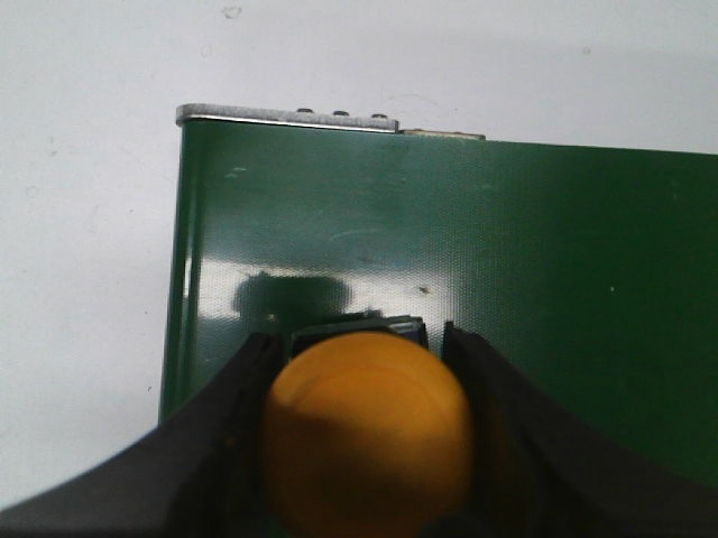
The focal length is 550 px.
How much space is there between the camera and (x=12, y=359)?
24.7 centimetres

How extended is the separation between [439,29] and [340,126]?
11.7 cm

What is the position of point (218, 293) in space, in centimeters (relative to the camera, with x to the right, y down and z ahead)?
(-5.0, 1.7, 19.3)

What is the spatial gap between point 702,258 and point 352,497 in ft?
0.578

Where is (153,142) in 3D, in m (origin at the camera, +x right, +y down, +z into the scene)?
(-0.098, -0.048, 0.262)

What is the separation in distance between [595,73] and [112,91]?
0.241 metres

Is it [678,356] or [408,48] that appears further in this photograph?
[408,48]

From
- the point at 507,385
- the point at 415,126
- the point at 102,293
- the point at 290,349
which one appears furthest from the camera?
the point at 415,126

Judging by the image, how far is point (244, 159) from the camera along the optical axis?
0.645 ft

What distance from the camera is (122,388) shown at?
25.1 cm

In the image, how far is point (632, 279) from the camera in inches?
8.11

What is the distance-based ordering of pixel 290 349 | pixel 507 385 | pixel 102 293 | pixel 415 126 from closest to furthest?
pixel 507 385 → pixel 290 349 → pixel 102 293 → pixel 415 126

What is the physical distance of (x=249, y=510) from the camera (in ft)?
0.310

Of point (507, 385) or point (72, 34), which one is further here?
point (72, 34)

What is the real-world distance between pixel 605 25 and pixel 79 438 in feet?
1.074

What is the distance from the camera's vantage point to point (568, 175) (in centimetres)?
20.7

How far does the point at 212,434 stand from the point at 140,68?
9.16 inches

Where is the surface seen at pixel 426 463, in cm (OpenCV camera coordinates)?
(1.2, 3.9, 9.8)

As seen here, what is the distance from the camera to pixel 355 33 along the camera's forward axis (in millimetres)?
279

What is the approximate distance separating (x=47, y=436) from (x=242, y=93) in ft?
0.591

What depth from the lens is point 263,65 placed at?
272 millimetres

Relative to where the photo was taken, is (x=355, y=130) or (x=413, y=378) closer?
(x=413, y=378)

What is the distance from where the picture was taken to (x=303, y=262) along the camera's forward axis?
0.196 metres
